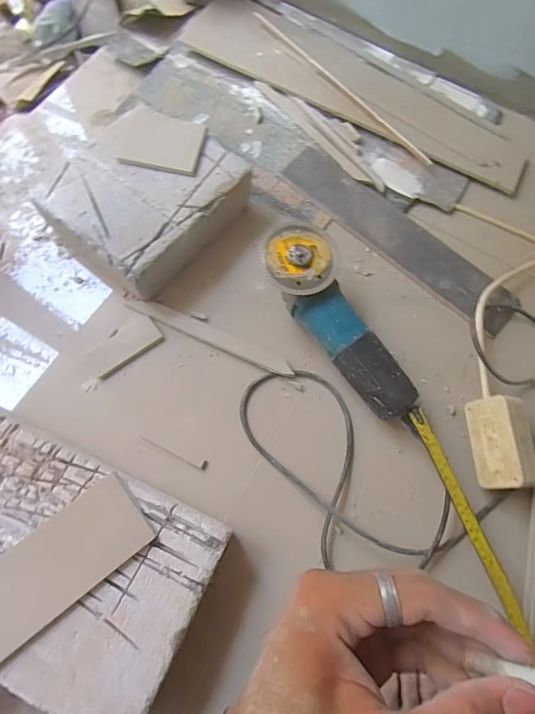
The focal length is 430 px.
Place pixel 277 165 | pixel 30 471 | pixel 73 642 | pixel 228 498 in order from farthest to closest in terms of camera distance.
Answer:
pixel 277 165 > pixel 228 498 > pixel 30 471 > pixel 73 642

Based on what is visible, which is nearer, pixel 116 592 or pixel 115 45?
pixel 116 592

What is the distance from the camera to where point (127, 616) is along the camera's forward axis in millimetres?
408

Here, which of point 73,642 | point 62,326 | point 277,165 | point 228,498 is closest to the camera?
point 73,642

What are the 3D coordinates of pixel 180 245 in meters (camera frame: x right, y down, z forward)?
(-0.115, -0.147, 0.563)

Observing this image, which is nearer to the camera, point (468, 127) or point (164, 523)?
point (164, 523)

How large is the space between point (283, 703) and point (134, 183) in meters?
0.570

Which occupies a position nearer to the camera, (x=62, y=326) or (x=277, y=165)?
(x=62, y=326)

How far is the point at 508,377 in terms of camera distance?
22.21 inches

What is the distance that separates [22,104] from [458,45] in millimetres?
701

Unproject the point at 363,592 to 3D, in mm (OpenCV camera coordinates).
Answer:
(44, 107, 193)

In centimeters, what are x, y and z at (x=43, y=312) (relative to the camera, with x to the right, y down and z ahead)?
(-30.5, -6.1, 58.0)

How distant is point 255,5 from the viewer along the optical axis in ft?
2.390

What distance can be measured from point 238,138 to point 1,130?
1.248ft

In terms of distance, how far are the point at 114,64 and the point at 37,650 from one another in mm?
818

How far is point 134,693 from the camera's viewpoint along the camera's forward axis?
38.7cm

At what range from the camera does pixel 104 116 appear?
0.675 metres

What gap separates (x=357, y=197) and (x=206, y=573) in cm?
54.2

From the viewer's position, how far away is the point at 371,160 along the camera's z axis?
0.664 metres

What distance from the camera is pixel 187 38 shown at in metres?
0.718

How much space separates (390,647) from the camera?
22.0cm

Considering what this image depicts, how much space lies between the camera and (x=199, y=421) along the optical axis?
21.38 inches

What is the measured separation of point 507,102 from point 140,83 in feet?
1.969
